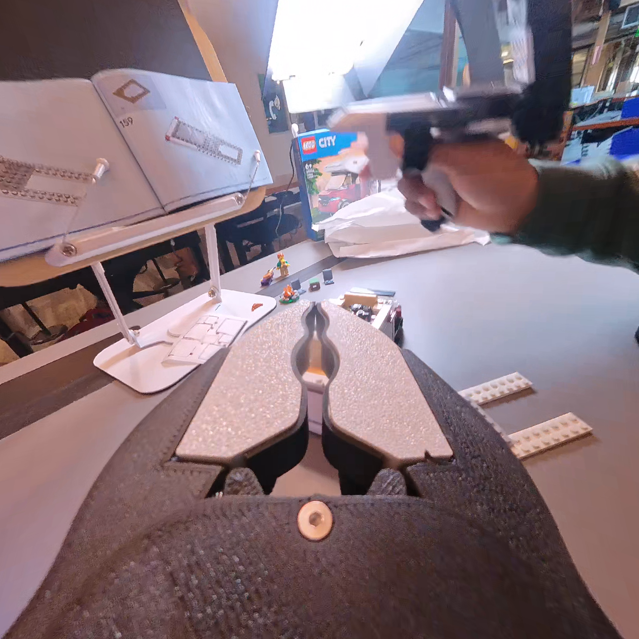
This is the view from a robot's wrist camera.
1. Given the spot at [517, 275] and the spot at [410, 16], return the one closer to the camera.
the spot at [517, 275]
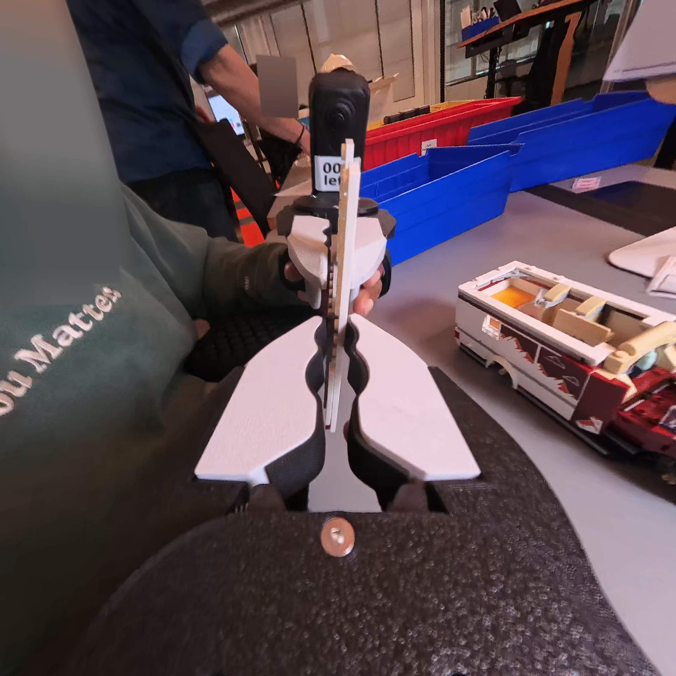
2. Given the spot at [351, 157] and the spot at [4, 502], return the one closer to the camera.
the spot at [351, 157]
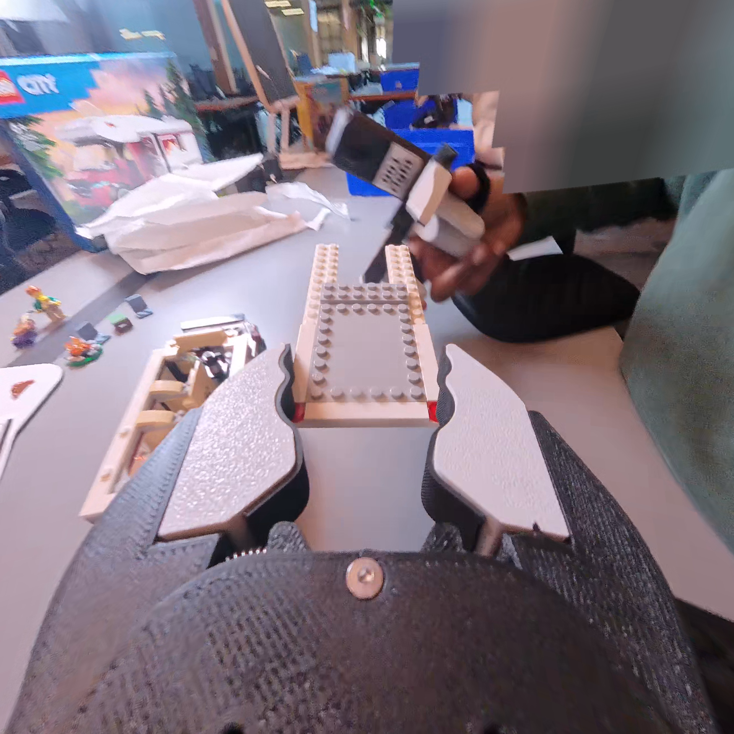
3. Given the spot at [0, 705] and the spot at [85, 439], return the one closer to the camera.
the spot at [0, 705]
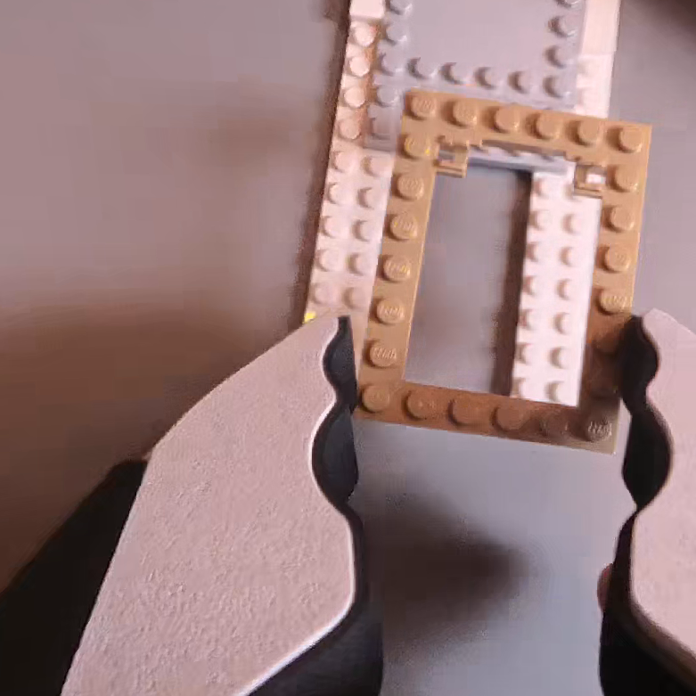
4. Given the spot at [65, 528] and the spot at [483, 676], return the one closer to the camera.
the spot at [65, 528]
